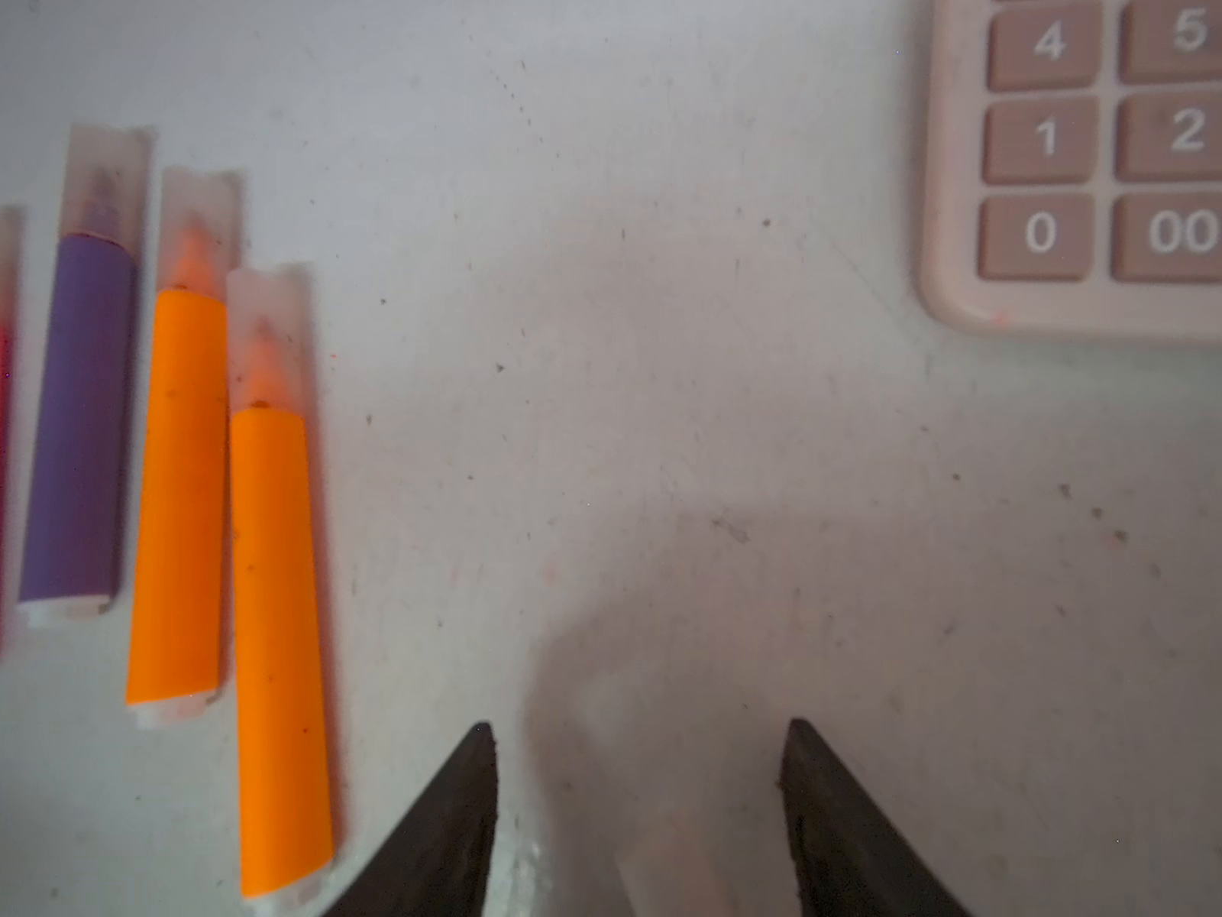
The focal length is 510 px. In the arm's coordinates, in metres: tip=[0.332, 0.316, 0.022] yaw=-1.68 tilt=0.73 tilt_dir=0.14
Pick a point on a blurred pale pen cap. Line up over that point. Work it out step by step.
Blurred pale pen cap: at (664, 866)
Where the gripper would land: (634, 735)
Gap right in the image ≈ 0.005 m
Gap up in the image ≈ -0.022 m
Image right, in the arm's axes = (cos(yaw), sin(yaw)) = (cos(-1.68), sin(-1.68)) = (-0.109, -0.994)
Image up, in the arm's axes = (-sin(yaw), cos(yaw)) = (0.994, -0.109)
Move = gap right × image right + gap up × image up = 0.005 × (-0.109, -0.994) + (-0.022) × (0.994, -0.109) = (-0.022, -0.003) m
Target = tip + move = (0.332, 0.316) + (-0.022, -0.003) = (0.310, 0.313) m
Length of the move = √((-0.022)² + (-0.003)²) = 0.022 m
Lined up to begin with (within 0.02 m)? 0.022 ≥ 0.02, so no
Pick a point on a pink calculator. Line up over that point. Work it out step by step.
Pink calculator: at (1165, 159)
Where the gripper would land: (634, 735)
Gap right in the image ≈ 0.098 m
Gap up in the image ≈ 0.095 m
Image right, in the arm's axes = (cos(yaw), sin(yaw)) = (cos(-1.68), sin(-1.68)) = (-0.109, -0.994)
Image up, in the arm's axes = (-sin(yaw), cos(yaw)) = (0.994, -0.109)
Move = gap right × image right + gap up × image up = 0.098 × (-0.109, -0.994) + 0.095 × (0.994, -0.109) = (0.084, -0.108) m
Target = tip + move = (0.332, 0.316) + (0.084, -0.108) = (0.416, 0.208) m
Length of the move = √(0.084² + (-0.108)²) = 0.137 m
Lined up to begin with (within 0.02 m)? 0.137 ≥ 0.02, so no
